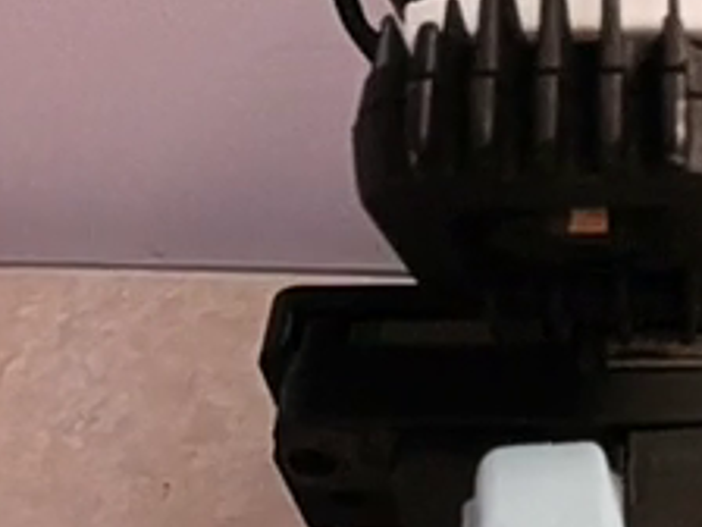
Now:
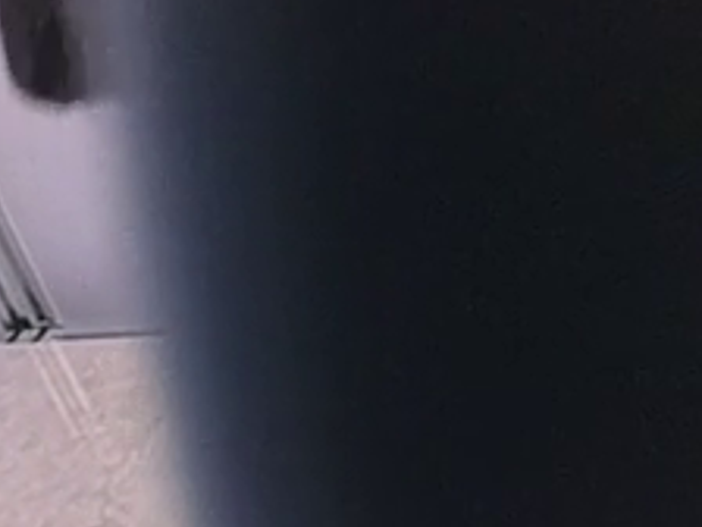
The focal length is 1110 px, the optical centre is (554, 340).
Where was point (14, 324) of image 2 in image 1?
out of view
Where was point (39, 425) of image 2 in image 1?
out of view
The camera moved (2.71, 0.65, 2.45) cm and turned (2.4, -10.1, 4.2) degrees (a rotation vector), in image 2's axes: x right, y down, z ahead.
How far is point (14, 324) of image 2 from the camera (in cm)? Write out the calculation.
In image 1: out of view, so can't triangulate
Estimated depth ≈ 82.3 cm
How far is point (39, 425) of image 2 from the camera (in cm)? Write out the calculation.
In image 1: out of view, so can't triangulate
Estimated depth ≈ 65.4 cm
